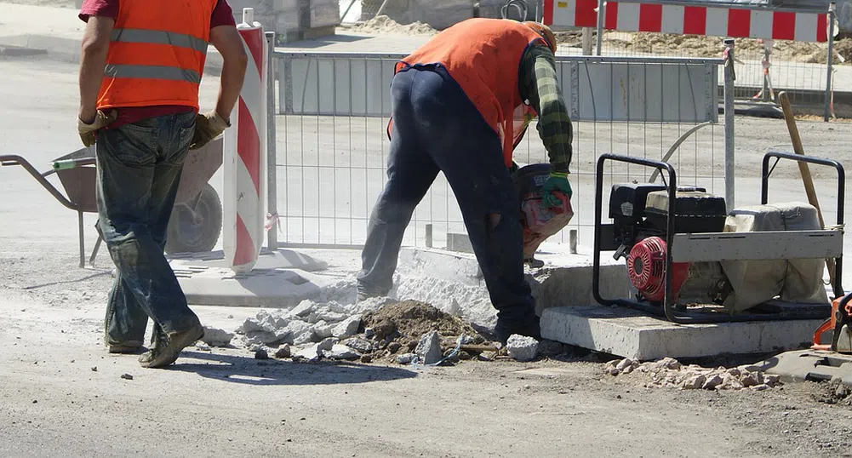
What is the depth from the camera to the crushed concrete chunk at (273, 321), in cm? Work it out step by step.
Edges: (258, 314), (288, 322)
True span across the line of sight ≈ 16.4 cm
Span in pixels = √((288 − 258)² + (322 − 314)²) = 31 px
Focal length ≈ 2410 px
Distance = focal length × true span / span in pixels = 2410 × 16.4 / 31 = 1275.0 cm
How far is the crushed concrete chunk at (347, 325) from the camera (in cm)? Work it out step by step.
Edges: (332, 335), (361, 319)
True span across the line of sight ≈ 16.9 cm
Span in pixels = √((361 − 332)² + (335 − 319)²) = 33 px
Distance = focal length × true span / span in pixels = 2410 × 16.9 / 33 = 1234.2 cm
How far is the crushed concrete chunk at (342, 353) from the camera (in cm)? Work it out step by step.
Edges: (323, 351), (361, 355)
True span across the line of sight ≈ 18.1 cm
Span in pixels = √((361 − 323)² + (355 − 351)²) = 38 px
Distance = focal length × true span / span in pixels = 2410 × 18.1 / 38 = 1147.9 cm
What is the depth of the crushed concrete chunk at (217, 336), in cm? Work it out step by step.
Edges: (204, 329), (233, 335)
True span across the line of sight ≈ 15.3 cm
Span in pixels = √((233 − 204)² + (335 − 329)²) = 30 px
Distance = focal length × true span / span in pixels = 2410 × 15.3 / 30 = 1229.1 cm
